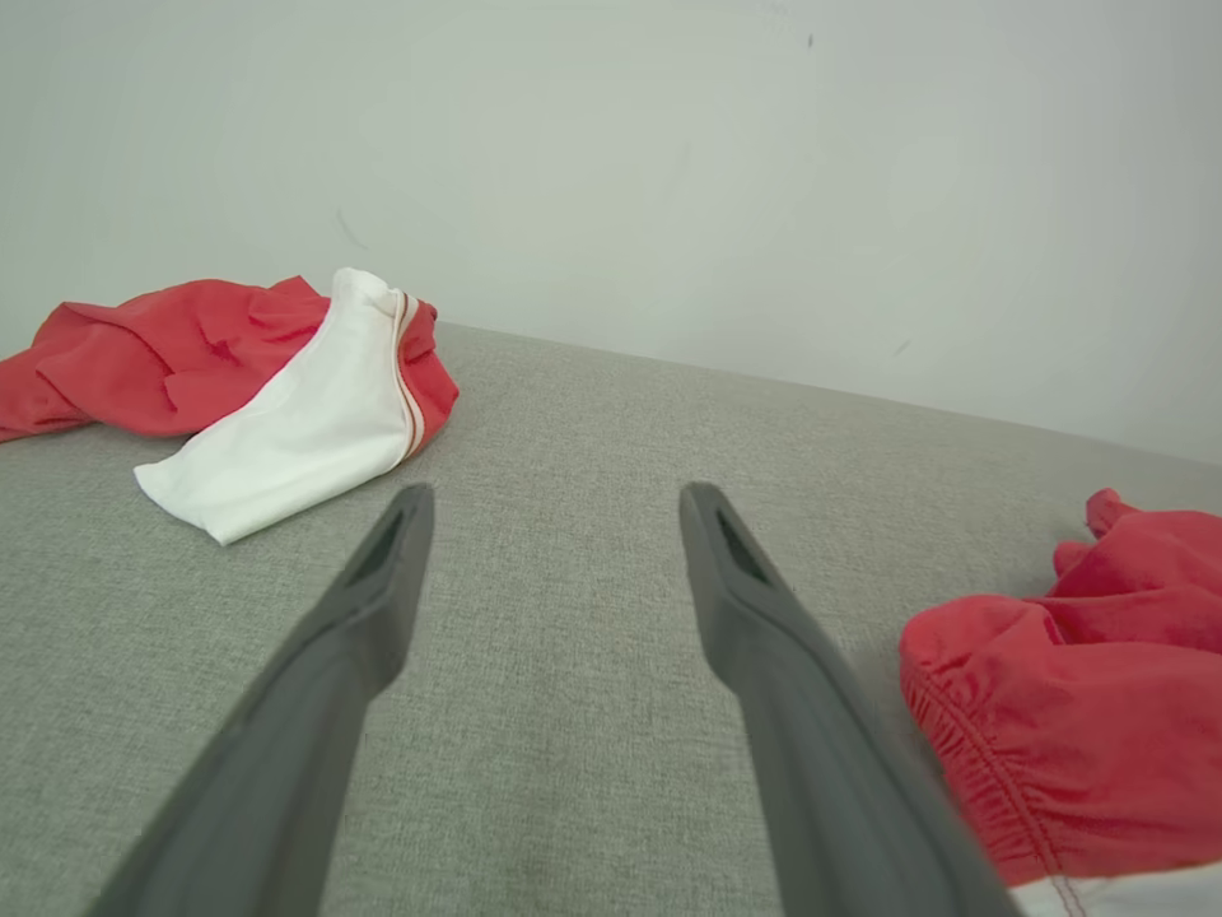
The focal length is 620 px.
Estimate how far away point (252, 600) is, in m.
0.210
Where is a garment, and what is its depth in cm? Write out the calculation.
Location: (348, 412)
Edge pixels: (204, 529), (432, 308)
Size in the image = √((432 - 204)² + (529 - 308)²) = 318 px
True size ≈ 13.4 cm
Depth = focal length · true size / size in the image = 620 · 13.4 / 318 = 26.1 cm
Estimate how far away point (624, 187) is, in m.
0.561
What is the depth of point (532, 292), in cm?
61.1
